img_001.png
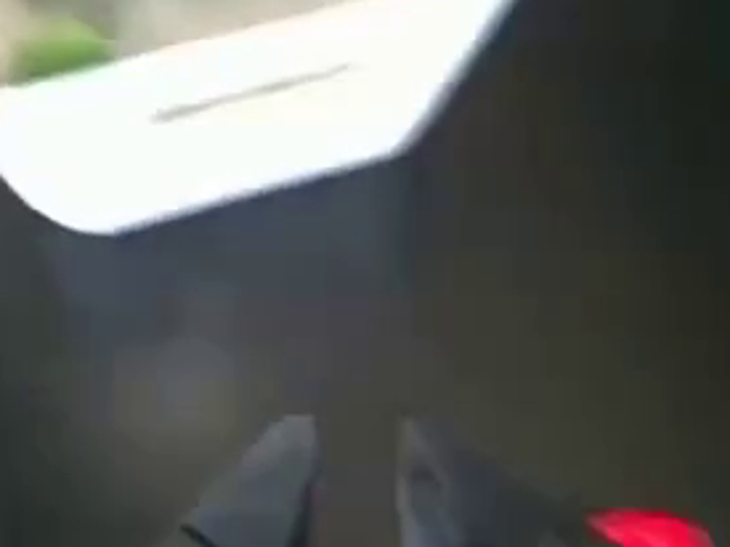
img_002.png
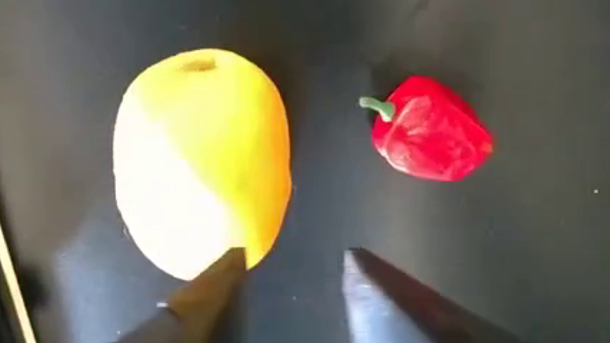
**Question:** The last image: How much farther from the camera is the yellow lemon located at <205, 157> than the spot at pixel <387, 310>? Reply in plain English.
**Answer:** The yellow lemon located at <205, 157> is 3.4 centimeters farther back.

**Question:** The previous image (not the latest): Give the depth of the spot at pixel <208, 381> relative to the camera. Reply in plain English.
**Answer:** 22.6 centimeters from the camera.

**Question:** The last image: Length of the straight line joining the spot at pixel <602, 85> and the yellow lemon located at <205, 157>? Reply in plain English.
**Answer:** It comes to 12.6 centimeters.

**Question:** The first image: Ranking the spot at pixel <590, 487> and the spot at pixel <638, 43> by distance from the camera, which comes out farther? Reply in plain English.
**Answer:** The spot at pixel <638, 43> is the farther one.

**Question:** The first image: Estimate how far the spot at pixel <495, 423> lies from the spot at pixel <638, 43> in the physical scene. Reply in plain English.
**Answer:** My estimate is 13.2 centimeters.

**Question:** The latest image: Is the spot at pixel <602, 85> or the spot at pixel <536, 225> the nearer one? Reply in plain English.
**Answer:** Pretty sure it's the spot at pixel <602, 85>.

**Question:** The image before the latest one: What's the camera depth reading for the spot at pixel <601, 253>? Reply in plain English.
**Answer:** That's 25.5 centimeters.

